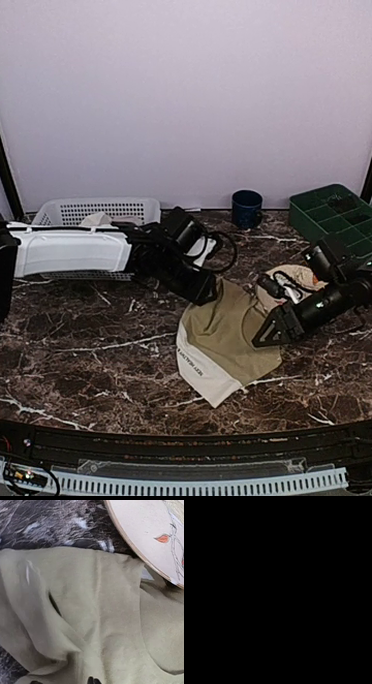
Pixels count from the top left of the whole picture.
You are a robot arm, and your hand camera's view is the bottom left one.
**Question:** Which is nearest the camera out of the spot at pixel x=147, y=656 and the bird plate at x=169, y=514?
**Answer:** spot at pixel x=147, y=656

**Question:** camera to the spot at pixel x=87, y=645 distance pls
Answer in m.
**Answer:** 0.148

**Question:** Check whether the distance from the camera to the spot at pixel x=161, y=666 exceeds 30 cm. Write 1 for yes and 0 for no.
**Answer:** 0

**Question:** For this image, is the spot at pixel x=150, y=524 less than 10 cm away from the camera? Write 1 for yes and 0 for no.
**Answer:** 0

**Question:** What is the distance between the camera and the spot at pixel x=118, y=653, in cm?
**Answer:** 16.1

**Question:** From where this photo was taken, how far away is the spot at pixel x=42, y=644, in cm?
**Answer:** 13.1

